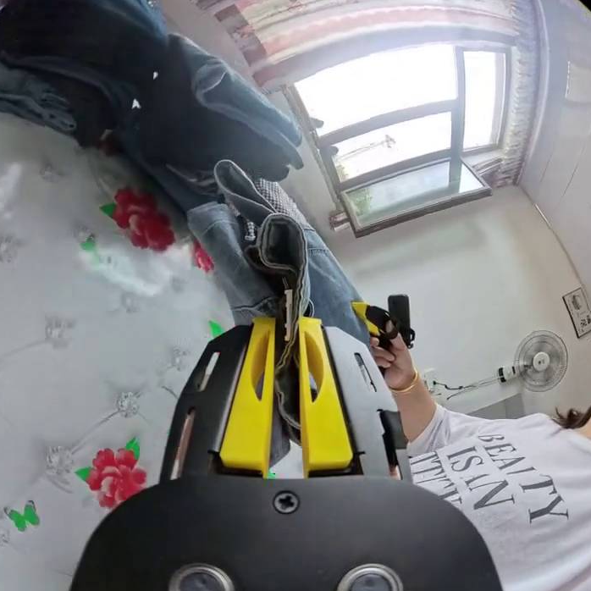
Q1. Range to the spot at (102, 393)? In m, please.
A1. 0.21

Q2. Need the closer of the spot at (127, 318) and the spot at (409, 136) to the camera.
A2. spot at (127, 318)

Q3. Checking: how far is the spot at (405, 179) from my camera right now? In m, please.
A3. 2.29

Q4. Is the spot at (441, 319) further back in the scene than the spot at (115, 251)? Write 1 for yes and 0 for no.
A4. 1

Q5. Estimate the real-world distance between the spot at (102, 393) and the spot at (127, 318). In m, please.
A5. 0.11

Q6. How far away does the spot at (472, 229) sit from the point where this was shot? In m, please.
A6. 2.06

